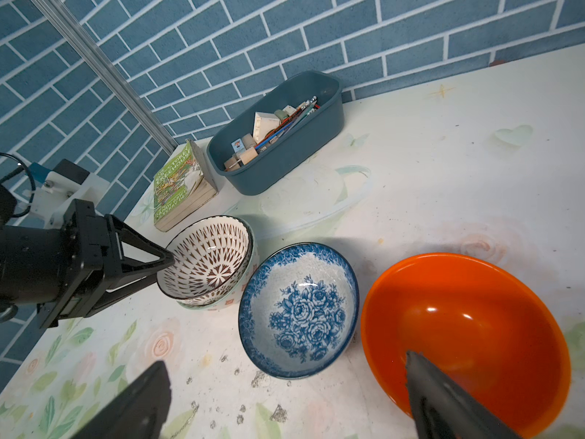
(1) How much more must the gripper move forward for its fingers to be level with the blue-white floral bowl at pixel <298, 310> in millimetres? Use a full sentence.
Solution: The forward distance from the fingertips along the tool axis to the blue-white floral bowl at pixel <298, 310> is 140mm.
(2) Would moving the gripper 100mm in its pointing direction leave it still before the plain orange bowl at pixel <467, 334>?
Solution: No
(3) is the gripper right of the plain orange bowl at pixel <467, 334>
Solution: No
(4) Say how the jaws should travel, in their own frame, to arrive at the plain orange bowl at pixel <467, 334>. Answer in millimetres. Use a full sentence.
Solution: The hand-frame displacement from the fingertips to the plain orange bowl at pixel <467, 334> is 143mm right, 68mm down and 76mm forward.
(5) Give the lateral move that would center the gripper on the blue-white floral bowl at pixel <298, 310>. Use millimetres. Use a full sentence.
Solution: The lateral move that lines the hand up with the blue-white floral bowl at pixel <298, 310> is 17mm right.
